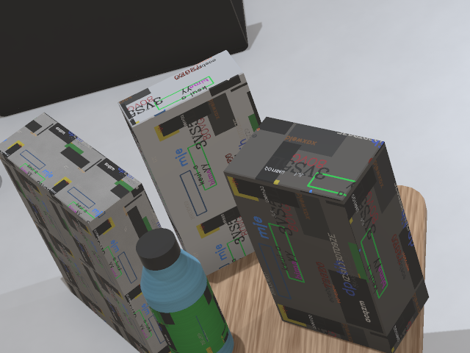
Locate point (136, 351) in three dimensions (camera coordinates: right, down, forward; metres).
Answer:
(-0.097, 0.172, 1.399)

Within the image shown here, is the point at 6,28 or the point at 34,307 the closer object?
the point at 34,307

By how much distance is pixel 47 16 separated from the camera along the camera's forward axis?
163.1 cm

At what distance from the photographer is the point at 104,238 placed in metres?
1.252

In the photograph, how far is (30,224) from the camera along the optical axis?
158.5 centimetres

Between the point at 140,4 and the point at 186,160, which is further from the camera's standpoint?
the point at 140,4

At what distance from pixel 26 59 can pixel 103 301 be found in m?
0.409

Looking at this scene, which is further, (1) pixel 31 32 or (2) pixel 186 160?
(1) pixel 31 32

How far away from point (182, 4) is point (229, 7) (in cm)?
5.6

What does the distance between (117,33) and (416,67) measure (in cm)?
35.2

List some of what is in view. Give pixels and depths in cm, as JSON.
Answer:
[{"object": "box", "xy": [196, 153], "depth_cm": 108.5}]

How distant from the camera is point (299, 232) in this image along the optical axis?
997 millimetres

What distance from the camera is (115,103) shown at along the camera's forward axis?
1.705 meters

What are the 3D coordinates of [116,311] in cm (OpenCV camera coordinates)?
(-11.4, 13.0, 136.5)

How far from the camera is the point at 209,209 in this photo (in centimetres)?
112.2

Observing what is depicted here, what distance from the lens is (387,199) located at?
990 millimetres

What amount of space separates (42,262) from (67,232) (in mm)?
224

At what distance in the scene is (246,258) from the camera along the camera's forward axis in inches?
45.77
